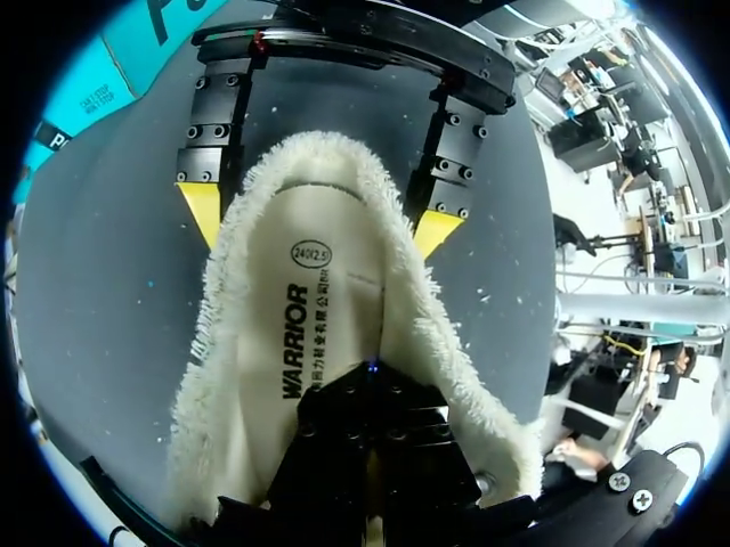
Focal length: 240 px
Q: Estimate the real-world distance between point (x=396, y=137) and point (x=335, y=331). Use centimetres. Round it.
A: 12
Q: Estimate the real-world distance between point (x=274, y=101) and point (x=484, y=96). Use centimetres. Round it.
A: 12
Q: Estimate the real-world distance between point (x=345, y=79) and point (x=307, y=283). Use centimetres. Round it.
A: 15
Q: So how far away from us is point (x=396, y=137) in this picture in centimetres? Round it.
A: 14
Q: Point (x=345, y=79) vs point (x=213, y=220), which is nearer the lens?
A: point (x=213, y=220)
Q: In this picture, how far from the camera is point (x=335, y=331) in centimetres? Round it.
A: 10
